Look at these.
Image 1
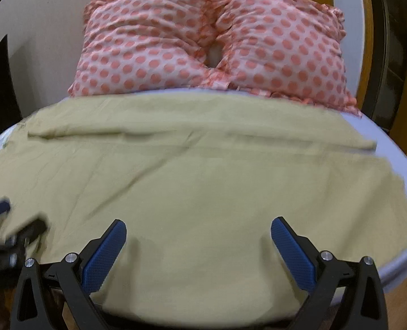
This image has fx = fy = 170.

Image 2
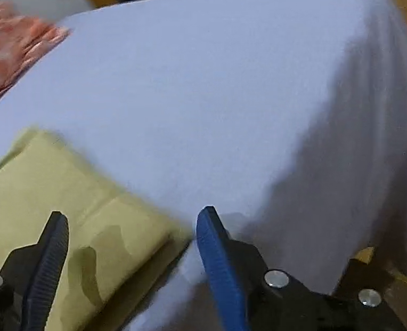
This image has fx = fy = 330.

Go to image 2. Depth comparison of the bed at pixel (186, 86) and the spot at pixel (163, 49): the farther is the spot at pixel (163, 49).
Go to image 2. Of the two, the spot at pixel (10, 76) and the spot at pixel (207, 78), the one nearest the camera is the spot at pixel (207, 78).
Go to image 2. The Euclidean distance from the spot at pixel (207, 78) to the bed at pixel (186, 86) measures 1.4 cm.
